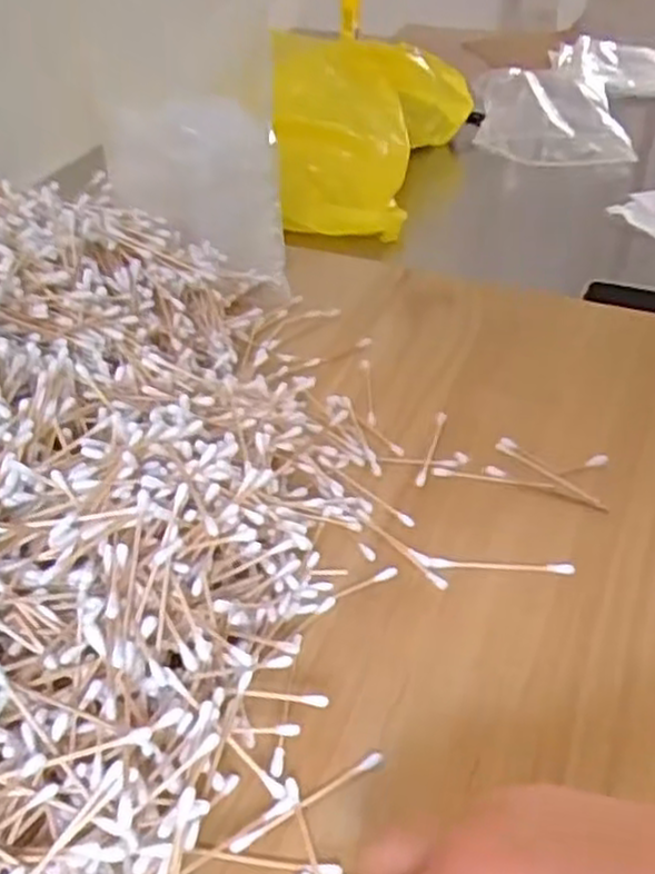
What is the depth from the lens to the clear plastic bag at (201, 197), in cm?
62.1
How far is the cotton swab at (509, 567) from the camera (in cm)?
42.6
